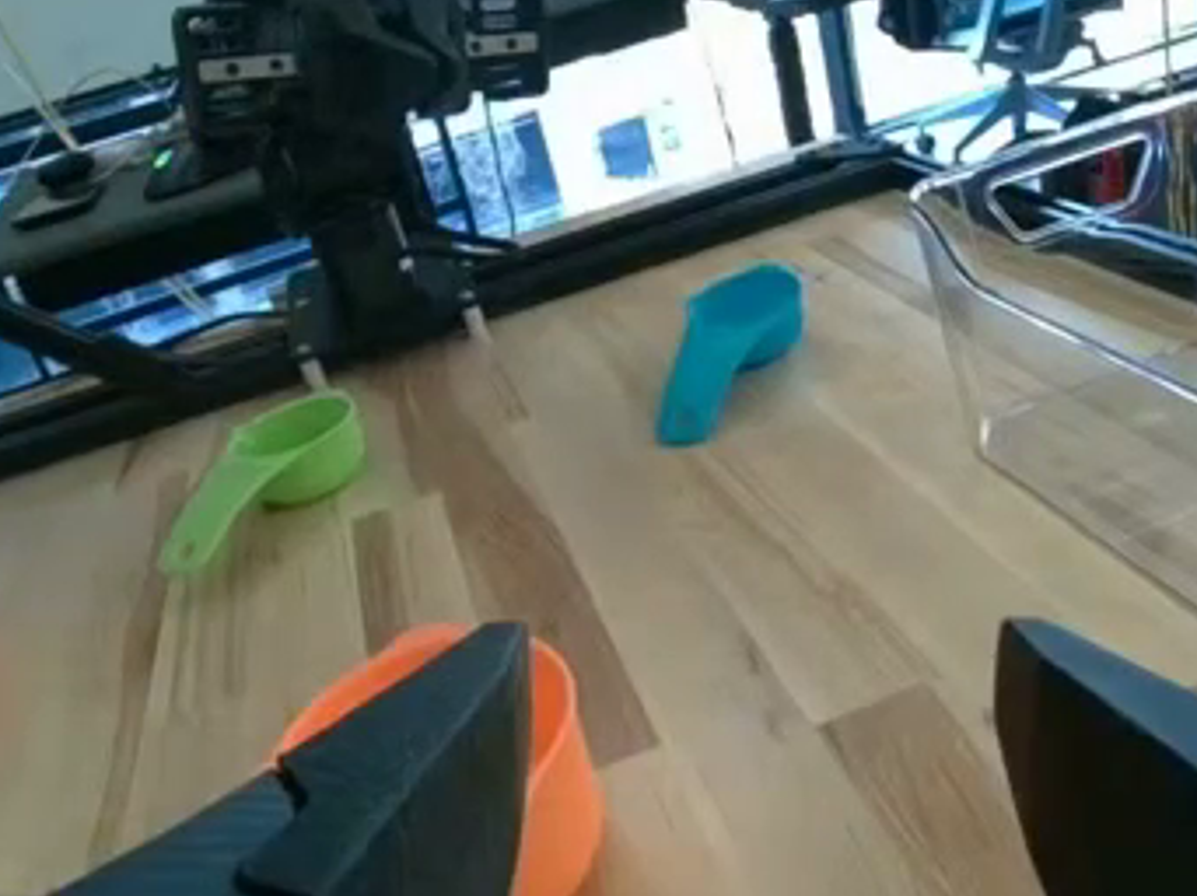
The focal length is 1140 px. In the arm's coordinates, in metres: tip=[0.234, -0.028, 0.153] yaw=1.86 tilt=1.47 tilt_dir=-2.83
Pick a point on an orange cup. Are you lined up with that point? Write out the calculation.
Orange cup: pixel (558, 841)
Spot straight below the gripper: below the picture
Gap right in the picture ≈ -0.073 m
Gap up in the picture ≈ 0.130 m
Picture right, in the arm's axes = (cos(yaw), sin(yaw)) = (cos(1.86), sin(1.86)) = (-0.285, 0.958)
Picture up, in the arm's axes = (-sin(yaw), cos(yaw)) = (-0.958, -0.285)
Move = gap right × picture right + gap up × picture up = -0.073 × (-0.285, 0.958) + 0.130 × (-0.958, -0.285) = (-0.104, -0.107) m
Target = tip + move = (0.234, -0.028) + (-0.104, -0.107) = (0.130, -0.135) m
Distance to move = √((-0.104)² + (-0.107)²) = 0.149 m
Lined up (within 0.02 m)? 0.149 ≥ 0.02, so no
